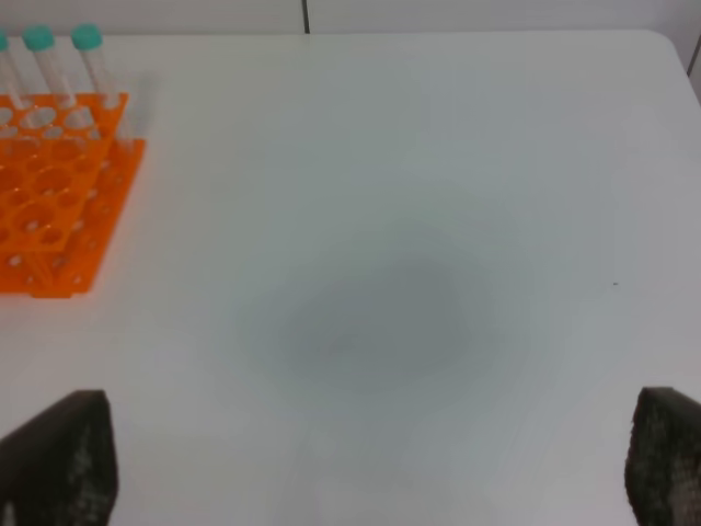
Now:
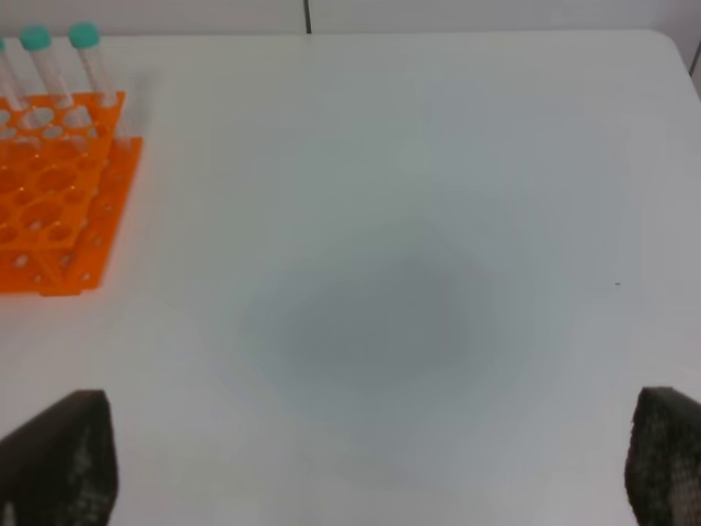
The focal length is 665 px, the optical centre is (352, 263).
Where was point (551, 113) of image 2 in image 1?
[551, 114]
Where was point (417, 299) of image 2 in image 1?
[417, 299]
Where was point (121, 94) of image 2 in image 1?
[123, 96]
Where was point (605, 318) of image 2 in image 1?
[604, 318]
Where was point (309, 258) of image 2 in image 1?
[309, 258]
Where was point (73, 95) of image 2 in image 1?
[76, 96]
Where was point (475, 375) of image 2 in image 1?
[475, 375]
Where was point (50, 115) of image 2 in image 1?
[53, 115]
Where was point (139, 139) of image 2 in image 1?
[142, 141]
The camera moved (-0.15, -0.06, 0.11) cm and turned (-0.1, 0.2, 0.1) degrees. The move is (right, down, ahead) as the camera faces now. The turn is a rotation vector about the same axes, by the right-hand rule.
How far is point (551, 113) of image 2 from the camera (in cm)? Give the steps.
In image 1: (551, 114)
Lens distortion: small
Without the rotation = (551, 114) rotated by (0.1, -0.2, -0.1) degrees = (548, 113)
Shift in x = 548 − 551 = -3 px, too small to triangulate
Depth by eye ≈ 59.1 cm
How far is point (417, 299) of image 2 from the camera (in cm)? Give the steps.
In image 1: (417, 299)
Lens distortion: small
Without the rotation = (417, 299) rotated by (0.1, -0.2, -0.1) degrees = (415, 298)
Shift in x = 415 − 417 = -2 px, too small to triangulate
Depth by eye ≈ 46.3 cm
